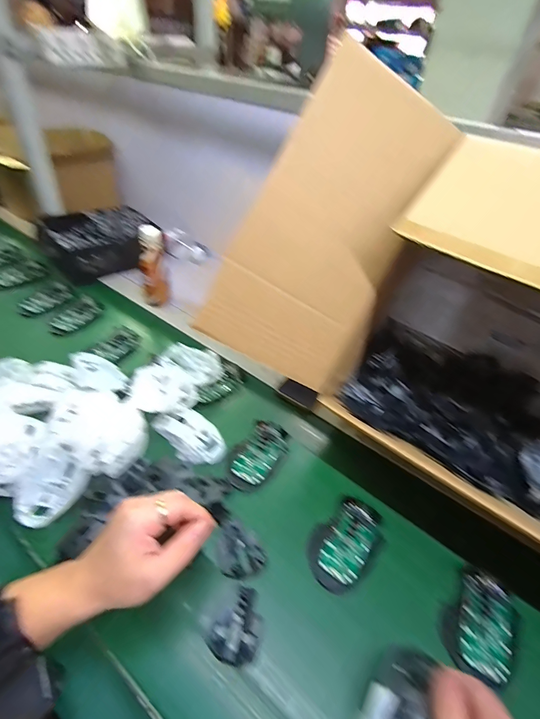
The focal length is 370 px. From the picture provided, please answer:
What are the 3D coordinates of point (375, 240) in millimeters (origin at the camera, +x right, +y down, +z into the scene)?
(124, -141, 431)

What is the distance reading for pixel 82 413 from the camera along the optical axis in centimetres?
51.4

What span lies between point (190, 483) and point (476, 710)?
34.6 cm

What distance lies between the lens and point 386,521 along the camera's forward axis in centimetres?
50.3

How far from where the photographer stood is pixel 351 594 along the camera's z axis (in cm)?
46.3

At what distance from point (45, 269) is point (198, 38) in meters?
0.72

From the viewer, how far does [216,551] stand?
43.6 centimetres

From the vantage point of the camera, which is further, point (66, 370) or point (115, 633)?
point (66, 370)

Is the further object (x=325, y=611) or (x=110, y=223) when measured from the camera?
(x=110, y=223)

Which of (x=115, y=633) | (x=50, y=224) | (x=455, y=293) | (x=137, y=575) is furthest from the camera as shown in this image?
(x=50, y=224)

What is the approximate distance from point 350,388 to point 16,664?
0.42m

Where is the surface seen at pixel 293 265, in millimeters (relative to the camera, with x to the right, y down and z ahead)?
(28, -113, 438)

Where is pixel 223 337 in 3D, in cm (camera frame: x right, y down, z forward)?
(-5.0, -2.4, 39.3)

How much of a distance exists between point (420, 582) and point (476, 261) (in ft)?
1.24

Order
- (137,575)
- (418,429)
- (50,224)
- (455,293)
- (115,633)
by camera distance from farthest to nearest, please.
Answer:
(50,224) > (455,293) > (418,429) > (115,633) > (137,575)

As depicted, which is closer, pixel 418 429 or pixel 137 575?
pixel 137 575

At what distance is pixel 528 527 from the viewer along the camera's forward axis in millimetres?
368

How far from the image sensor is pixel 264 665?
36.5 centimetres

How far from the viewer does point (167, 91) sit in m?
0.82

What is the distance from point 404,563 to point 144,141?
101.9cm

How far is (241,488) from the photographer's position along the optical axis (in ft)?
1.63

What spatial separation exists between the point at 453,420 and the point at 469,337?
0.15m

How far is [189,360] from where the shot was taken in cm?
65.3
